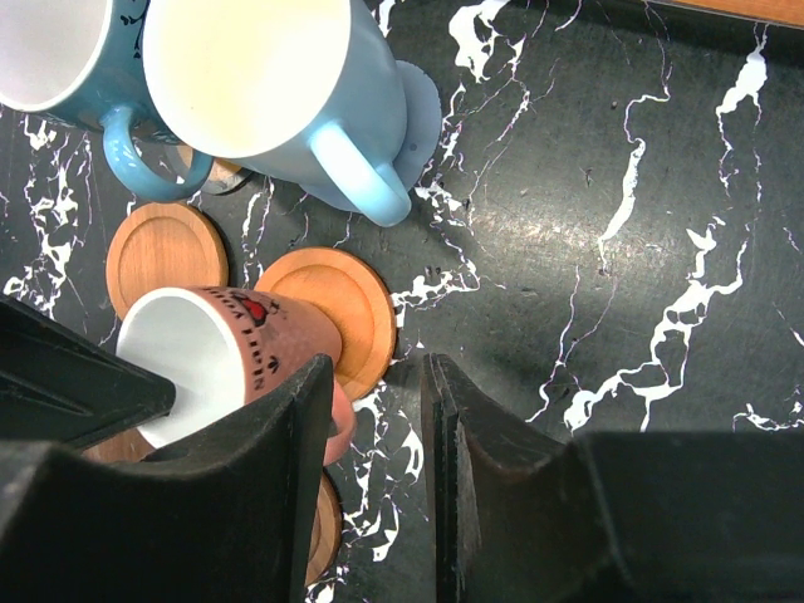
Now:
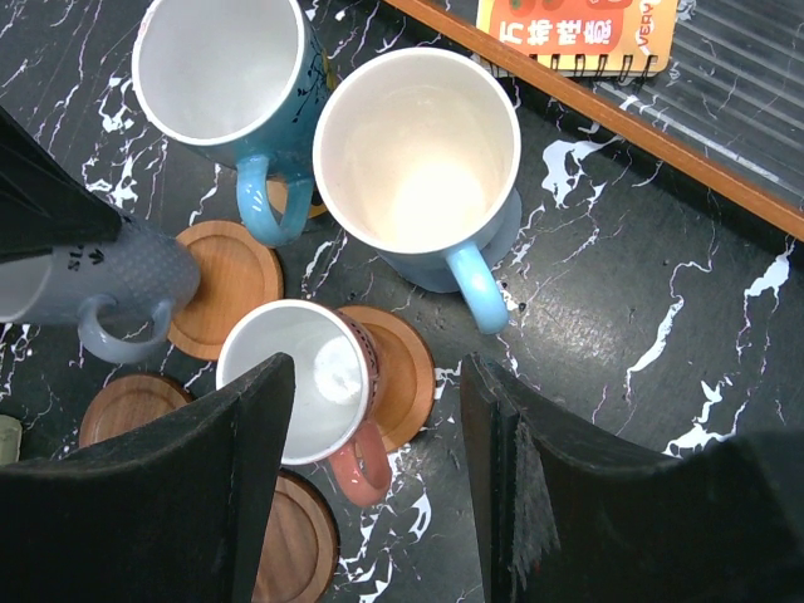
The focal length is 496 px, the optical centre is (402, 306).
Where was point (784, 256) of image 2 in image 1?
[757, 53]
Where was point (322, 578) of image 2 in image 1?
[329, 538]
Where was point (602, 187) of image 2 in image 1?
[522, 43]
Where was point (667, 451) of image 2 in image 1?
[665, 320]
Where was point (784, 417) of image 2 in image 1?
[799, 246]
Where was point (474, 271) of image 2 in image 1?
[337, 152]
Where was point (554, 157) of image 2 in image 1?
[462, 27]
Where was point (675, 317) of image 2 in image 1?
[639, 164]
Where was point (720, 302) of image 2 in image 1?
[689, 131]
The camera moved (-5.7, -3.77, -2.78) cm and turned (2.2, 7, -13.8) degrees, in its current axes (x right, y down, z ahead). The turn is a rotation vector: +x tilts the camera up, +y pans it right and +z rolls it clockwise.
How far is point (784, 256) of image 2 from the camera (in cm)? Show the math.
In image 1: (757, 53)
Lens distortion: small
Without the rotation = (757, 53) rotated by (-2.2, -7, 13.8) degrees = (710, 171)
Shift in y = 171 - 256 = -85 px
Pixels from centre = 171 - 306 = -135 px
Depth = (focal length × move down - pixels from centre × move ahead) / shift = (496 × (-3.77) - (-135) × (-2.78)) / (-85) = (-1869.92 - 375.3) / (-85) = -2245.22 / (-85) = 26.4 cm
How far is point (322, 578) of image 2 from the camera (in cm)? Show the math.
In image 1: (329, 538)
Lens distortion: small
Without the rotation = (329, 538) rotated by (-2.2, -7, 13.8) degrees = (205, 537)
Shift in x = 205 - 322 = -117 px
Pixels from centre = 205 - 402 = -197 px
Depth = (focal length × move right - pixels from centre × move ahead) / shift = (496 × (-5.7) - (-197) × (-2.78)) / (-117) = (-2827.2 - 547.66) / (-117) = -3374.86 / (-117) = 28.8 cm
